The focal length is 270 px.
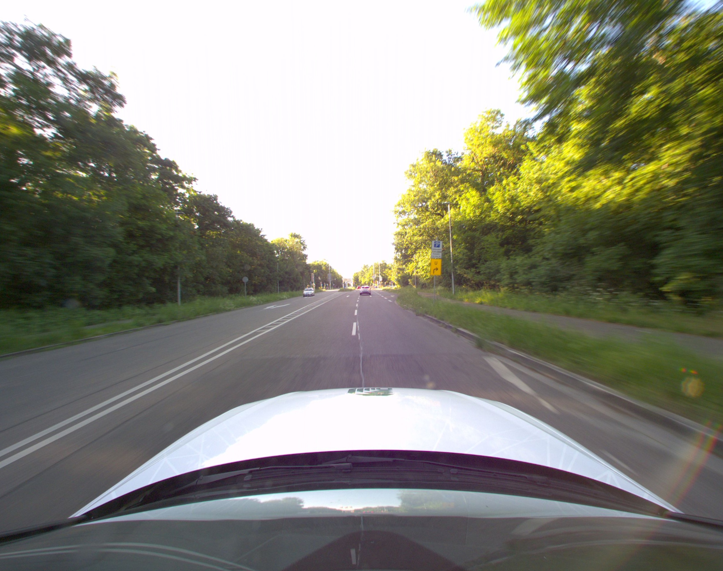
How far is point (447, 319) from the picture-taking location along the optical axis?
10.3m

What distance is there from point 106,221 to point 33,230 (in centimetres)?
316

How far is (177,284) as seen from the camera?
24.1 m

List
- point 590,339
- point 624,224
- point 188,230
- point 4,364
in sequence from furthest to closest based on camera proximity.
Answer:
point 188,230, point 624,224, point 4,364, point 590,339

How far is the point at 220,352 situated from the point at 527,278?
1515 cm

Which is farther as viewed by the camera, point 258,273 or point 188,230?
point 258,273

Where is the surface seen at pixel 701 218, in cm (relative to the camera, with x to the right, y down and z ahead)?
(908, -177, 707)

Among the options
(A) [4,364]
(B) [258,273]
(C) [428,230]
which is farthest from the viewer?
(B) [258,273]

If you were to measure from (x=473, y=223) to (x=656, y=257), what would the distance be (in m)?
16.1

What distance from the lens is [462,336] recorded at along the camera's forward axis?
7977 millimetres

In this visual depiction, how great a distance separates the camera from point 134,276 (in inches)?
746

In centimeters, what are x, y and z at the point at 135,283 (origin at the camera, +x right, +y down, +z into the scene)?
(-1593, -12, 1955)

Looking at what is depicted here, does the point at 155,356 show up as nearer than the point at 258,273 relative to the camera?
Yes

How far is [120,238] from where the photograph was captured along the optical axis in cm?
1766

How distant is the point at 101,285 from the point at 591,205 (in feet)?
90.9

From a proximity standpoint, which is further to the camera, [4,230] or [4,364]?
[4,230]

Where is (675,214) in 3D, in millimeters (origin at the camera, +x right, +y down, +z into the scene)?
(8738, -1945, 7367)

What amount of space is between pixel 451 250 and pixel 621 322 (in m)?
16.9

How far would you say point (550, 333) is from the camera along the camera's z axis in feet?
17.9

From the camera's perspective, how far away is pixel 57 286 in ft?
49.2

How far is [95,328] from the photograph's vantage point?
38.7ft

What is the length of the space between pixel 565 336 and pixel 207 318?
16.6m

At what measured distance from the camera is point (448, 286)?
32.2 metres
